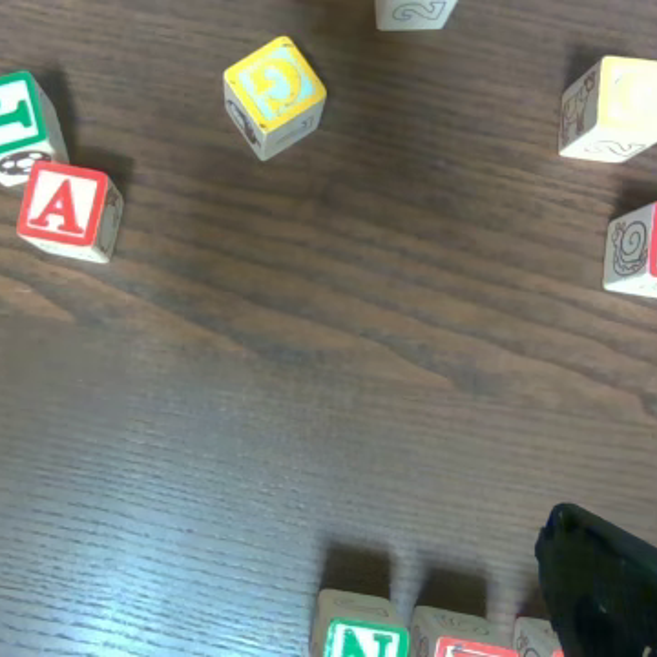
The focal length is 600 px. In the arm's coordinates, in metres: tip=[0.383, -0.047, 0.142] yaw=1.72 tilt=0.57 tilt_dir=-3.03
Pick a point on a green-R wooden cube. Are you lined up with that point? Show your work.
Green-R wooden cube: at (6, 106)
Where the gripper would land: (235, 451)
Error right in the picture ≈ -0.089 m
Error up in the picture ≈ 0.133 m
Picture right, in the arm's axes = (cos(yaw), sin(yaw)) = (cos(1.72), sin(1.72)) = (-0.149, 0.989)
Picture up, in the arm's axes = (-sin(yaw), cos(yaw)) = (-0.989, -0.149)
Move = error right × picture right + error up × picture up = -0.089 × (-0.149, 0.989) + 0.133 × (-0.989, -0.149) = (-0.118, -0.108) m
New position = tip + move = (0.383, -0.047) + (-0.118, -0.108) = (0.265, -0.155) m
Distance to move = √((-0.118)² + (-0.108)²) = 0.160 m
Lined up (within 0.02 m)? 0.160 ≥ 0.02, so no
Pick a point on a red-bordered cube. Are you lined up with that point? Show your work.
Red-bordered cube: at (70, 212)
Where the gripper would land: (235, 451)
Error right in the picture ≈ -0.063 m
Error up in the picture ≈ 0.091 m
Picture right, in the arm's axes = (cos(yaw), sin(yaw)) = (cos(1.72), sin(1.72)) = (-0.149, 0.989)
Picture up, in the arm's axes = (-sin(yaw), cos(yaw)) = (-0.989, -0.149)
Move = error right × picture right + error up × picture up = -0.063 × (-0.149, 0.989) + 0.091 × (-0.989, -0.149) = (-0.081, -0.076) m
New position = tip + move = (0.383, -0.047) + (-0.081, -0.076) = (0.302, -0.123) m
Distance to move = √((-0.081)² + (-0.076)²) = 0.111 m
Lined up (within 0.02 m)? 0.111 ≥ 0.02, so no
